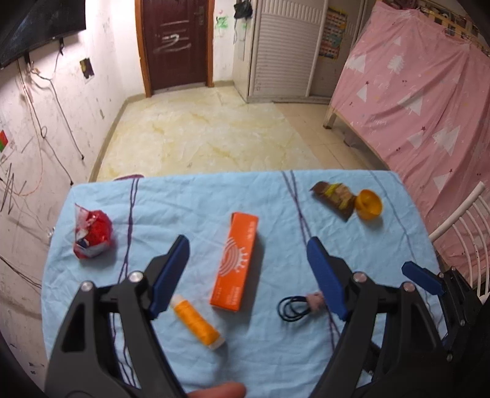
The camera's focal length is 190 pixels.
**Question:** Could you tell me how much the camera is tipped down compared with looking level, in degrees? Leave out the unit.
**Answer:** 54

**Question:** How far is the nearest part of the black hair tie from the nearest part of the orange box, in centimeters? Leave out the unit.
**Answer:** 3.4

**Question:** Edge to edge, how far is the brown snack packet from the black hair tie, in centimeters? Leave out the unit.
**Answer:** 11.4

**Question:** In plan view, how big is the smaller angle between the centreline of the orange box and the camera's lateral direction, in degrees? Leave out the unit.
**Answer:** 79

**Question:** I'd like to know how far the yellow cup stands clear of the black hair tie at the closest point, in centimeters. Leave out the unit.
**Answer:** 12.9

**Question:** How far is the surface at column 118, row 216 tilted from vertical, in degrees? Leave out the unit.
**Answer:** 90

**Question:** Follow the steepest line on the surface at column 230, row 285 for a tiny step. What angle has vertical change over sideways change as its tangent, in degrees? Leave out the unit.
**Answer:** 0

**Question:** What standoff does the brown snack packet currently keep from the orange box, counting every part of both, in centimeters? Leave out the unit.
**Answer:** 9.1

